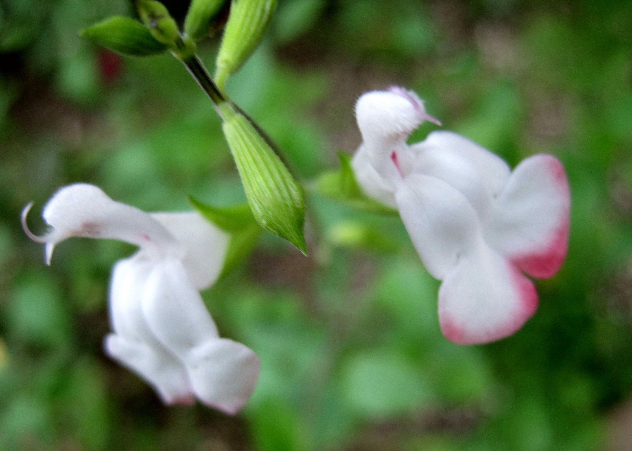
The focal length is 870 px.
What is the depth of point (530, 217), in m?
0.07
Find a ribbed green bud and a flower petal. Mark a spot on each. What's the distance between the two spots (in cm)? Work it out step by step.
Ribbed green bud: pixel (265, 180), depth ≈ 6.3 cm
Flower petal: pixel (198, 339), depth ≈ 6.9 cm
Offset across the image ≈ 1.4 cm
Depth offset = 6.9 − 6.3 = 0.6 cm
Total distance = √(offset across the image² + depth offset²) = √(1.4² + 0.6²) = 1.5 cm
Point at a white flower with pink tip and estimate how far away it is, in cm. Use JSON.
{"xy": [466, 214], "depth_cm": 6.5}
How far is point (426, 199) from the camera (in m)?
0.06
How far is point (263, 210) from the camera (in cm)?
6.2
